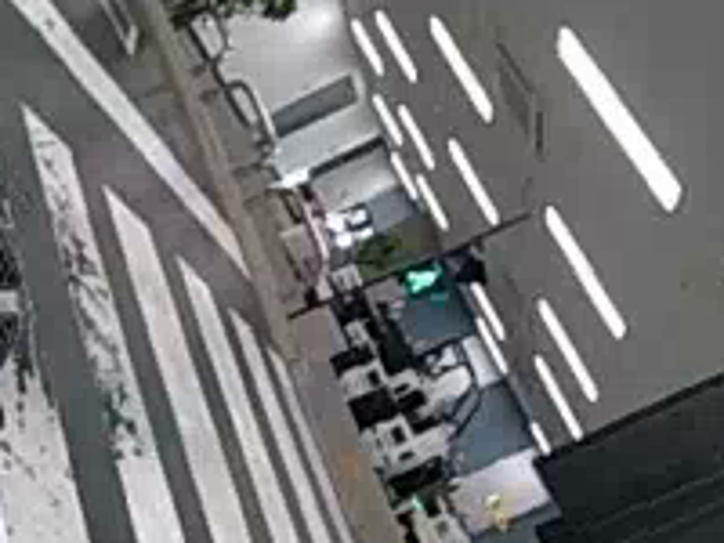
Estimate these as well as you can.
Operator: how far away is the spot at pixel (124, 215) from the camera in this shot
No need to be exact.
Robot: Roughly 157 inches
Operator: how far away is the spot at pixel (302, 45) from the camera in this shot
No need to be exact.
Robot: Roughly 267 inches
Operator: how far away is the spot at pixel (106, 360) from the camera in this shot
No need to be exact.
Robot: Roughly 112 inches
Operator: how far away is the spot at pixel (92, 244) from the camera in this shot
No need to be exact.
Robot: Roughly 125 inches
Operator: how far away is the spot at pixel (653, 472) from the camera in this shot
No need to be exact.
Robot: Roughly 57 inches
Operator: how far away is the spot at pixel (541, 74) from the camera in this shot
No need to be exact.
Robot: Roughly 219 inches
